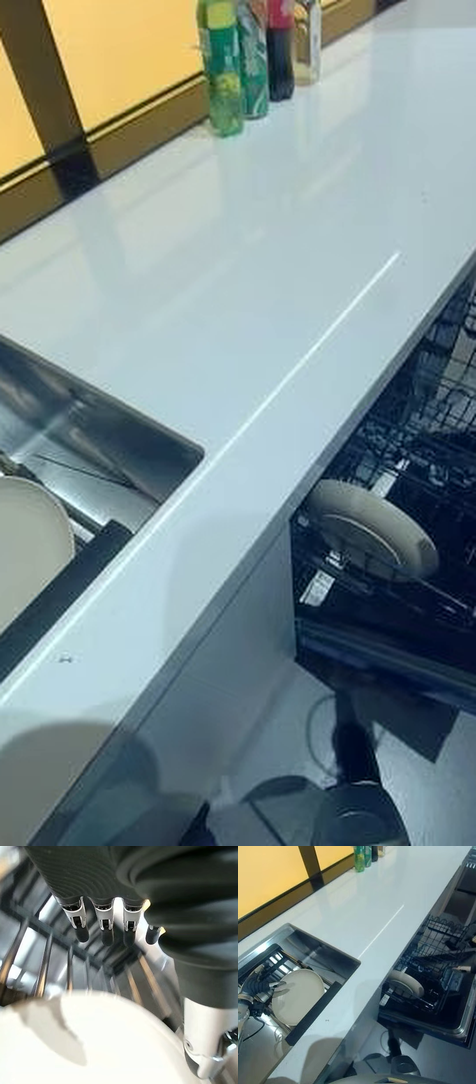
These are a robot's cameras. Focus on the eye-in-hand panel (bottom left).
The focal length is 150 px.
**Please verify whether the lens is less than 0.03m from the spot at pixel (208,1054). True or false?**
False.

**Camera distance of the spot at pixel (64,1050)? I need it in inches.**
5.0

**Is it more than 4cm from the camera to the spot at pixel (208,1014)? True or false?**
True.

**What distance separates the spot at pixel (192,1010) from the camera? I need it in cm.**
6.9

